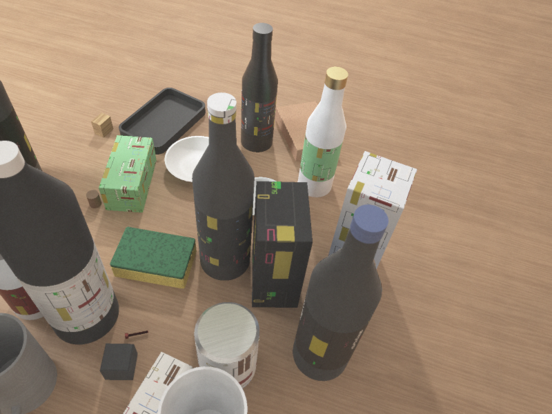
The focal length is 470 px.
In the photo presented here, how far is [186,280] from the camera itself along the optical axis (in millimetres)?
689

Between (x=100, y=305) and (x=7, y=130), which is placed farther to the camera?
(x=7, y=130)

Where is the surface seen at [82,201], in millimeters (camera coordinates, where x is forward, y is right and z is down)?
(772, -315, -8)

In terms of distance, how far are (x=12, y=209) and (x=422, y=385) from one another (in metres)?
0.528

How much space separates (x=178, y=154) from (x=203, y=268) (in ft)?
0.783

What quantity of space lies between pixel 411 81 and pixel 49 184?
2.701ft

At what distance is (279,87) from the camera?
0.996 metres

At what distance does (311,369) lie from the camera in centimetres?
59.7

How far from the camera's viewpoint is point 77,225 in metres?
0.484

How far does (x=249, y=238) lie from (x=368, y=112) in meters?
0.449

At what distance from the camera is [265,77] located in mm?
754

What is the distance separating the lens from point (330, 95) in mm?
667

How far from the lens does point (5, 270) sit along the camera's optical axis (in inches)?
22.06

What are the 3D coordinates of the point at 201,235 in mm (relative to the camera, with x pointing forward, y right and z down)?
(635, -100, 38)

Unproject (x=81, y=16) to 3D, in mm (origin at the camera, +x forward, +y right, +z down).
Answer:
(1111, -457, -447)

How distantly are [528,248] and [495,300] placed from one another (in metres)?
0.128

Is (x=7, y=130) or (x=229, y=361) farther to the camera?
(x=7, y=130)

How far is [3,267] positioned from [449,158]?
751 millimetres

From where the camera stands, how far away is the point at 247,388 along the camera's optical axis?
0.606m

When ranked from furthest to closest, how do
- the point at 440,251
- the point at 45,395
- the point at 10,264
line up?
the point at 440,251 → the point at 45,395 → the point at 10,264

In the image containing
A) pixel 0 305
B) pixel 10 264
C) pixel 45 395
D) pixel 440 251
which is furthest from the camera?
pixel 440 251

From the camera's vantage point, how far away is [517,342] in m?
0.672

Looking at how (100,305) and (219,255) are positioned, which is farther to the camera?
(219,255)
